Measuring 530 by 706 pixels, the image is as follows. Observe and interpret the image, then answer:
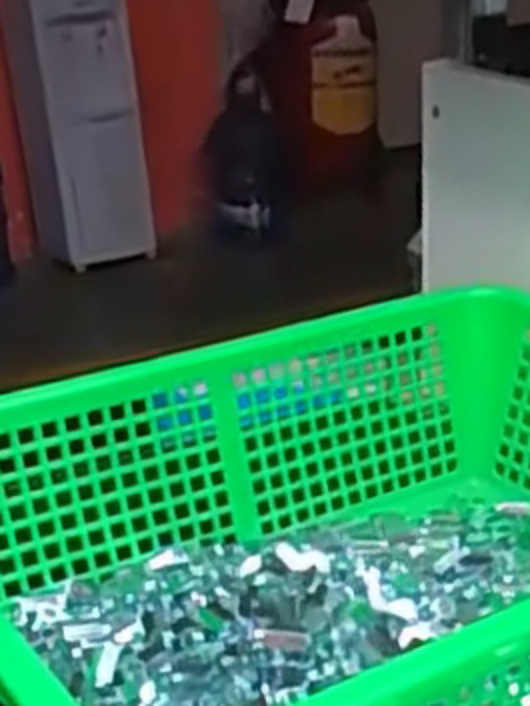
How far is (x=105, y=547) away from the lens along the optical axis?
2.083 ft

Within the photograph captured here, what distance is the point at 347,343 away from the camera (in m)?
0.707

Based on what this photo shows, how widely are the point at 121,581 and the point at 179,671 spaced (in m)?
0.121

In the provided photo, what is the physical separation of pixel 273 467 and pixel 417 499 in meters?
0.094

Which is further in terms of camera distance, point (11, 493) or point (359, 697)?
point (11, 493)

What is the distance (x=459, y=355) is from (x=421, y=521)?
103 mm

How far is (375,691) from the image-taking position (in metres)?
0.370

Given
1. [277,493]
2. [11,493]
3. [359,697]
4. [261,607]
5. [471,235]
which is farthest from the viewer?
[471,235]

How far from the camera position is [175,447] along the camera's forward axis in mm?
652

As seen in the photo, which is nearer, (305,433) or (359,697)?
(359,697)

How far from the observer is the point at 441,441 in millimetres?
736

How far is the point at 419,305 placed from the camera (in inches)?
28.65

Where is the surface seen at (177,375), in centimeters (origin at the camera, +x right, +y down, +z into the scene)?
(-4.5, 1.2, 65.4)

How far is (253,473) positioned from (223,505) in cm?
2.6

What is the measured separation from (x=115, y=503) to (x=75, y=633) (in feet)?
0.330

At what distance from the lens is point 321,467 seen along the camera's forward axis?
699 mm

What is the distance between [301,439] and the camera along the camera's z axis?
2.271 feet

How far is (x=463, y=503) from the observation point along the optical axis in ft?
2.346

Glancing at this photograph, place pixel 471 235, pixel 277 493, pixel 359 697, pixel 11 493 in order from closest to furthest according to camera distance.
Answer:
pixel 359 697, pixel 11 493, pixel 277 493, pixel 471 235

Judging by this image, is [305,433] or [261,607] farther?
[305,433]

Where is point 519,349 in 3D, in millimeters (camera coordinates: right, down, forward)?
(149, -3, 723)

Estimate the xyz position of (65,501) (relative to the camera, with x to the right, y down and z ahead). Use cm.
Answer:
(-9.9, 7.4, 62.4)

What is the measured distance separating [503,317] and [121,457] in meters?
0.241
